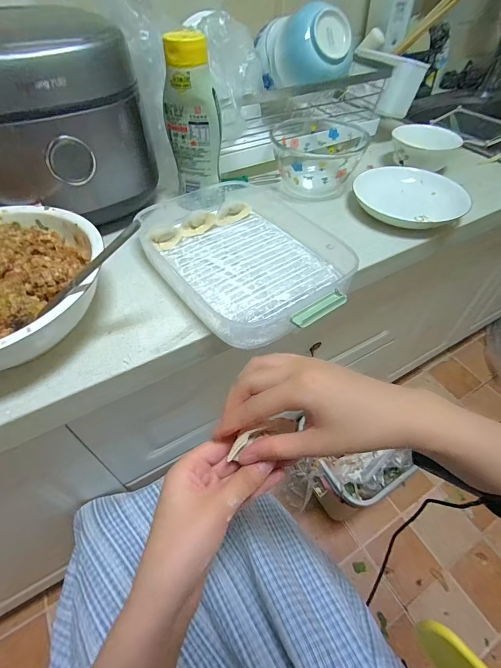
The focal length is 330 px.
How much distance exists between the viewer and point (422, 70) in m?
0.617

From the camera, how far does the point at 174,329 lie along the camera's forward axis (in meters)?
0.393

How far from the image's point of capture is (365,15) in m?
0.784

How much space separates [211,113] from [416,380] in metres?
1.116

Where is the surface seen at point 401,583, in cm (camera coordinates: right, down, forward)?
(38.6, 63.7, 85.3)

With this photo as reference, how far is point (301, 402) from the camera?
218 mm

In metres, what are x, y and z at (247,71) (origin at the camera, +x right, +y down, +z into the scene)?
(-0.004, -0.375, 0.478)

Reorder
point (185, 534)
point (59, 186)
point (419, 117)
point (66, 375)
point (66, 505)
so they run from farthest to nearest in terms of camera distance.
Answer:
point (419, 117)
point (66, 505)
point (59, 186)
point (66, 375)
point (185, 534)

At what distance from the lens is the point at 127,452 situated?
21.76 inches

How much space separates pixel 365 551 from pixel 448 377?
2.459ft

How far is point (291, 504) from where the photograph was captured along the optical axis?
808 millimetres

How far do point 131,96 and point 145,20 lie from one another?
6.60 inches

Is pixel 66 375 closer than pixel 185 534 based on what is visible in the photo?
No

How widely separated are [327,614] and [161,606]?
291 mm

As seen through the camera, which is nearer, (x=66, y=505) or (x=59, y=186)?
(x=59, y=186)

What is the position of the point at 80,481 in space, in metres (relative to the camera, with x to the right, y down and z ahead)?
(-0.275, 0.239, 0.542)

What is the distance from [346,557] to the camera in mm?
891

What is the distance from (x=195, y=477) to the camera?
0.778 feet

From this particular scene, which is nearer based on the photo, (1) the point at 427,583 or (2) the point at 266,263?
(2) the point at 266,263

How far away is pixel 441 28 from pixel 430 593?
4.601 feet

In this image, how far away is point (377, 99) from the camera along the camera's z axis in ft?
2.229

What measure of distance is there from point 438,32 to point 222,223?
82.4 cm

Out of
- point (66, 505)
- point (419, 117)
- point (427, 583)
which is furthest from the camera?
point (419, 117)
